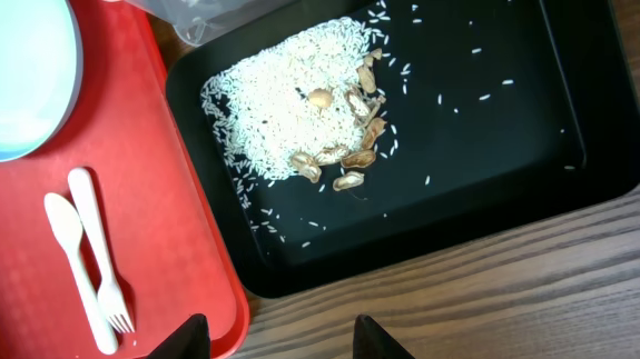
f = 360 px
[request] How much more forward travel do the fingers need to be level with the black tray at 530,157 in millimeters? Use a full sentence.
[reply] The black tray at 530,157 lies ahead of the gripper tips, along the gripper axis, by 173 millimetres.
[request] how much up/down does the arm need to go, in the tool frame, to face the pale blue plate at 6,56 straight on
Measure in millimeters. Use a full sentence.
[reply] In the eye-in-hand camera, the up/down gap between the gripper's aim and the pale blue plate at 6,56 is 55 millimetres up.
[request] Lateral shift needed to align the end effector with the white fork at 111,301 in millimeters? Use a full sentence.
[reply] I need to move sideways to line up with the white fork at 111,301, and the move is 155 millimetres to the left.
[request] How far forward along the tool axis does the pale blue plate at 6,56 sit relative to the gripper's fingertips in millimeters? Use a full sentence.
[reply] The gripper's remaining advance to be level with the pale blue plate at 6,56 is 264 millimetres.
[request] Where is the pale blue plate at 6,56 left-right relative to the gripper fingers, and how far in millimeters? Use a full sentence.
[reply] The left-right offset of the pale blue plate at 6,56 with respect to the end effector is 243 millimetres to the left.
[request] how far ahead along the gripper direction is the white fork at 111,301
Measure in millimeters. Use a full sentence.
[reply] Moving straight along its axis, the tool tip reaches the level of the white fork at 111,301 after 187 millimetres.
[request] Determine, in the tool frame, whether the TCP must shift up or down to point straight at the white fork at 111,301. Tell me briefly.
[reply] The gripper should go down.
